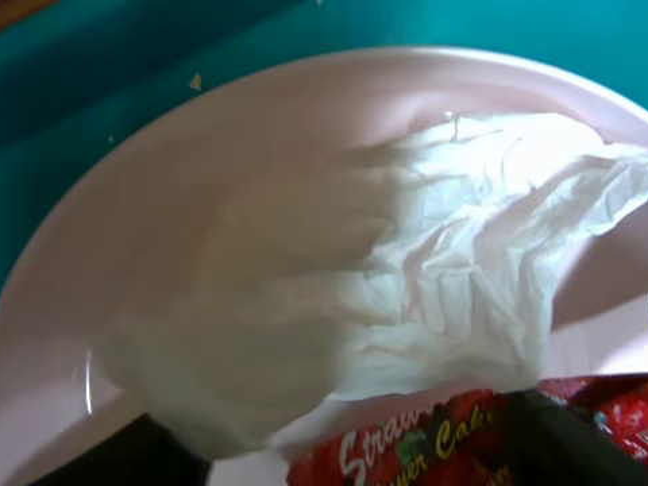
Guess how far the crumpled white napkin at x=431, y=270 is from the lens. The depth at the crumpled white napkin at x=431, y=270 is 9.3 centimeters.
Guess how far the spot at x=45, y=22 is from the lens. The depth at the spot at x=45, y=22 is 9.1 centimeters.
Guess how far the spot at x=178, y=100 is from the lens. The depth at the spot at x=178, y=100 is 10.0 centimeters.
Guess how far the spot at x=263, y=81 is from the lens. The depth at the spot at x=263, y=81 is 9.2 centimeters.
